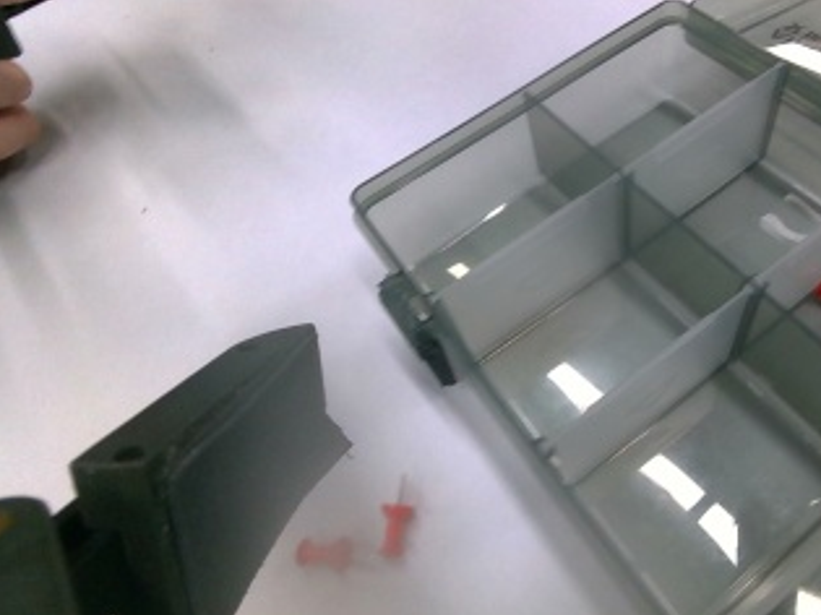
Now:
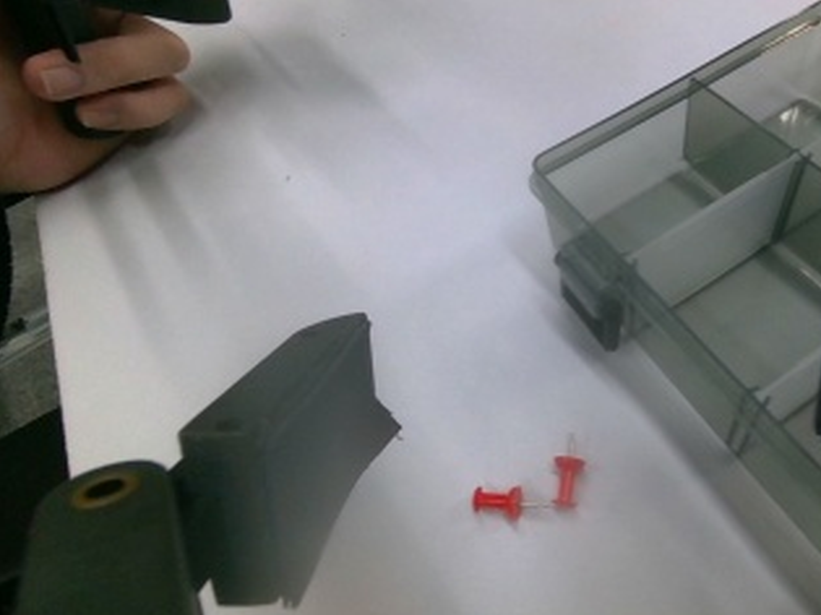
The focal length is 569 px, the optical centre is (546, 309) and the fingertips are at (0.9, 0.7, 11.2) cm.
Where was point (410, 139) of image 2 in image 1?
[273, 162]
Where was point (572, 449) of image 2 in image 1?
[403, 493]
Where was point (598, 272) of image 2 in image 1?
[409, 311]
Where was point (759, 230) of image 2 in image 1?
[603, 248]
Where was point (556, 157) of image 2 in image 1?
[379, 188]
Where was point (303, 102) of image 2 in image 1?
[167, 126]
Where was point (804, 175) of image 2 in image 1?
[631, 194]
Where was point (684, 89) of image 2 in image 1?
[519, 105]
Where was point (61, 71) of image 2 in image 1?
out of view
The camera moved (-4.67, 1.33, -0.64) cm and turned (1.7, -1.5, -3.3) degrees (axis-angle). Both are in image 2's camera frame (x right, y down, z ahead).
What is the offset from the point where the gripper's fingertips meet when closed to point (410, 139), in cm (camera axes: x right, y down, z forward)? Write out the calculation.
In image 1: (273, 162)
Lens distortion: small
Without the rotation = (273, 162) rotated by (-1.7, 1.5, 3.3) degrees = (301, 167)
Parallax in x = 301 - 410 = -109 px
Pixels from centre = 301 - 546 = -245 px
Depth = (focal length * move right - pixels from centre * move ahead) / parallax = (569 * (-4.67) - (-245) * (-0.64)) / (-109) = (-2657.23 - 156.8) / (-109) = -2814.03 / (-109) = 25.8 cm
Right of the camera = (x - centre x) * depth / focal length = (410 - 546) * 25.8 / 569 = -6.2 cm
Down from the camera = (y - centre y) * depth / focal length = (139 - 309) * 25.8 / 569 = -7.7 cm
From the fingertips = (right, down, depth) - fingertips = (-6.2, -7.7, 25.8) - (0.9, 0.7, 11.2) = (-7.1, -8.4, 14.6) cm
Would closing now pinch that exact spot? no
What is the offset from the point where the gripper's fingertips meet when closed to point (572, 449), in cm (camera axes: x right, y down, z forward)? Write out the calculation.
In image 1: (403, 493)
Lens distortion: small
Without the rotation = (403, 493) rotated by (-1.7, 1.5, 3.3) degrees = (407, 502)
Parallax in x = 407 - 572 = -165 px
Pixels from centre = 407 - 546 = -139 px
Depth = (focal length * move right - pixels from centre * move ahead) / parallax = (569 * (-4.67) - (-139) * (-0.64)) / (-165) = (-2657.23 - 88.96) / (-165) = -2746.19 / (-165) = 16.6 cm
Right of the camera = (x - centre x) * depth / focal length = (572 - 546) * 16.6 / 569 = 0.8 cm
Down from the camera = (y - centre y) * depth / focal length = (449 - 309) * 16.6 / 569 = 4.1 cm
From the fingertips = (right, down, depth) - fingertips = (0.8, 4.1, 16.6) - (0.9, 0.7, 11.2) = (-0.1, 3.4, 5.4) cm
Would closing now pinch that exact spot? no
